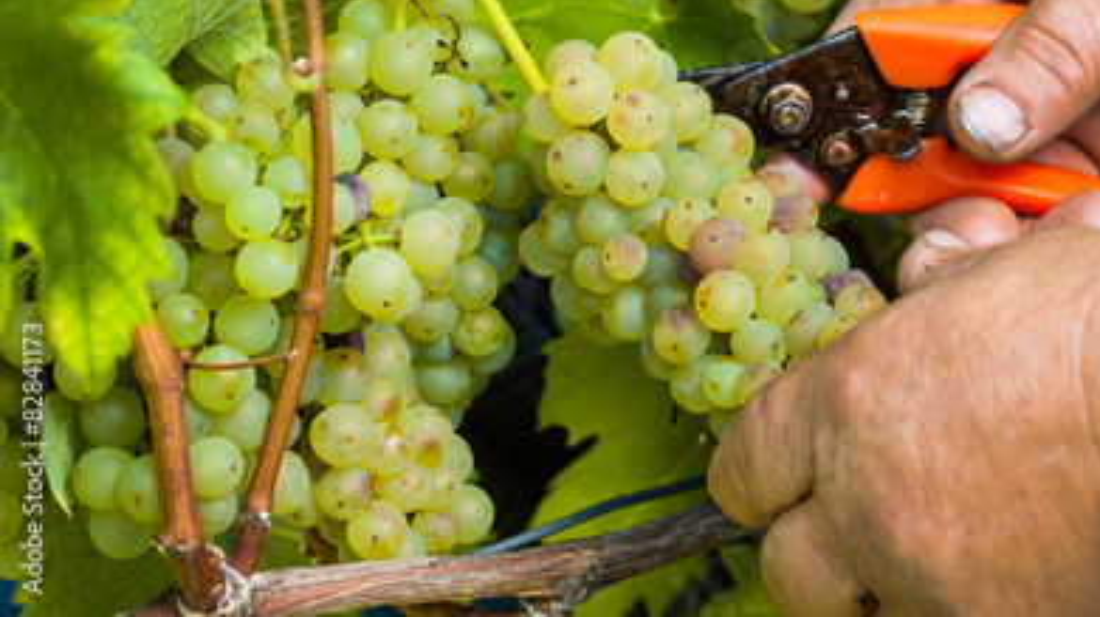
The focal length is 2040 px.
| lens-to-vine stem seen at column 489, row 573 distance | 580 mm |
| the orange shear handle seen at column 980, row 26 depth (from camera) | 698 mm |
| the bunch of green grape seen at column 373, row 308 range from camera | 572 mm |
| the pruning shears seen at column 903, row 114 distance to camera | 701 mm |
